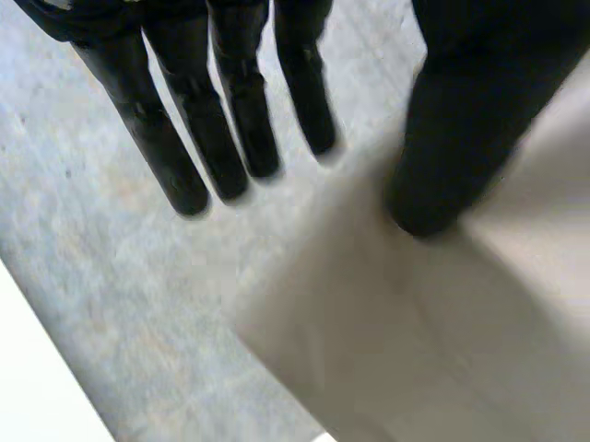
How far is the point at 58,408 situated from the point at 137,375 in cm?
9.9

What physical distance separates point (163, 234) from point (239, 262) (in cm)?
10.6

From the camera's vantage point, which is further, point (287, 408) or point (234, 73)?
point (287, 408)

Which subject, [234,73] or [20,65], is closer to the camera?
[234,73]

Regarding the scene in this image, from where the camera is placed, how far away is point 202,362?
1.546 ft

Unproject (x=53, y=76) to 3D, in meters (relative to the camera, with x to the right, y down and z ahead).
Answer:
(-0.316, -0.193, 0.468)

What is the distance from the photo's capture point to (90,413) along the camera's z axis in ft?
1.526

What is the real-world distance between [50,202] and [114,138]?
0.385 feet

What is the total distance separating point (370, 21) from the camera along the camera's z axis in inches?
19.65

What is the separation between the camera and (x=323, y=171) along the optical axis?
0.474 m

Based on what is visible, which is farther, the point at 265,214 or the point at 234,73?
the point at 265,214

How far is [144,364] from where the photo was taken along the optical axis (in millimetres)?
469

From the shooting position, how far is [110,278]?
0.468m

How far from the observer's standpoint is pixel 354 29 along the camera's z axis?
0.498 meters

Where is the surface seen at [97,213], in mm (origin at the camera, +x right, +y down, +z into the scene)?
(-259, -14, 470)

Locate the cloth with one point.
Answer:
(443, 349)

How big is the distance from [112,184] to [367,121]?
35.2 cm

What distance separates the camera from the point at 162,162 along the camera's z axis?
0.400ft
